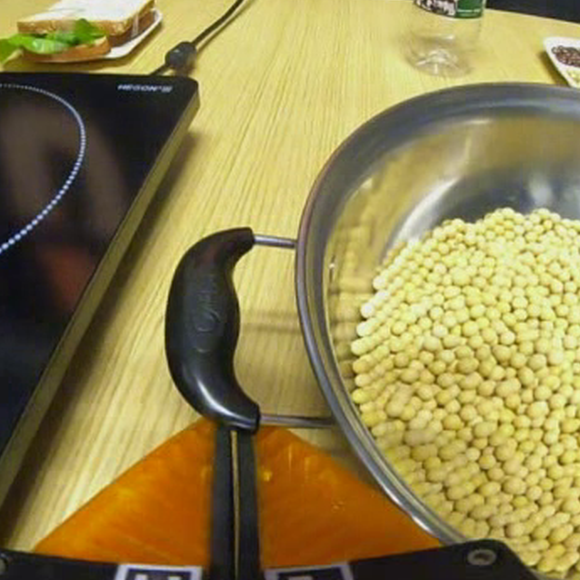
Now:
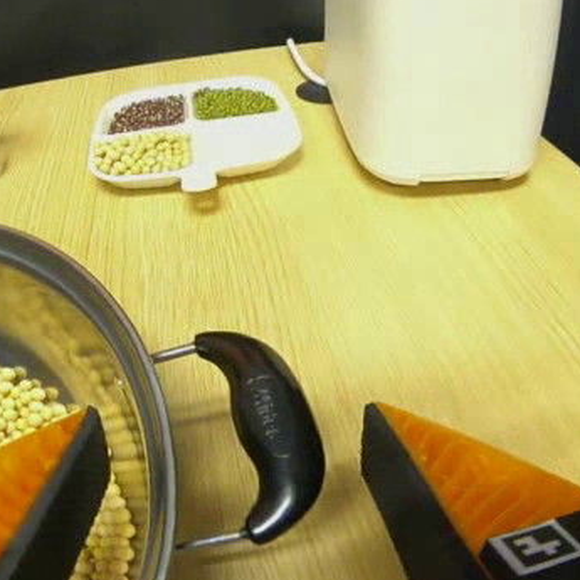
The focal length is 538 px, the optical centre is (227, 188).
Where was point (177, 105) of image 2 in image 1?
out of view
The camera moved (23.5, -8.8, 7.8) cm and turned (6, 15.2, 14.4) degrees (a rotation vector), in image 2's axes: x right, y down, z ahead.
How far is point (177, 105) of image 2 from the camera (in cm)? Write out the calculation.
Same point in image 1: out of view, so can't triangulate
Estimated depth ≈ 41.8 cm
